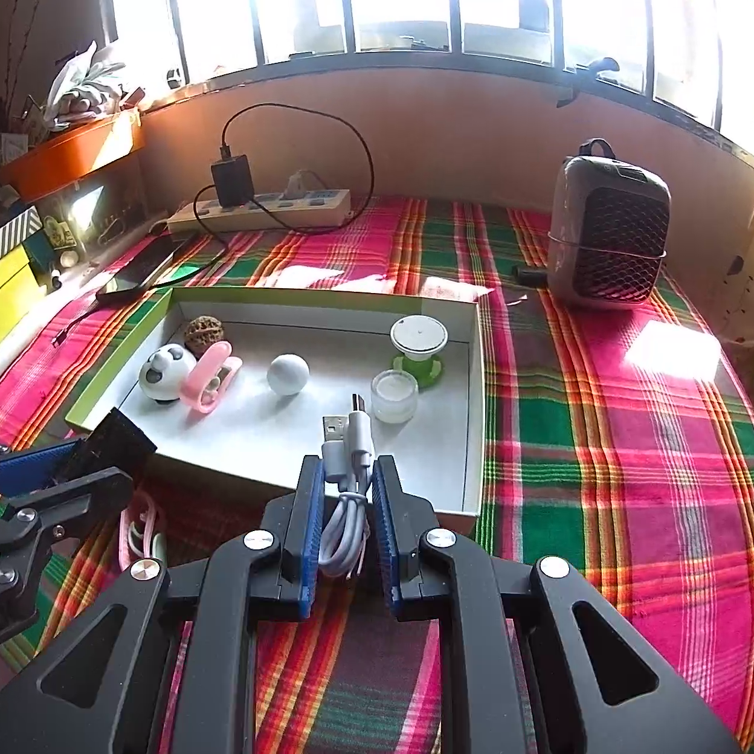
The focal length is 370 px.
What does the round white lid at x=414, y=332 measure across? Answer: 3.4 centimeters
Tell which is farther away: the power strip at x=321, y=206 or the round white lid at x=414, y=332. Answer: the power strip
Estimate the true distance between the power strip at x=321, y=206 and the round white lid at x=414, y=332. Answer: 27.0 centimeters
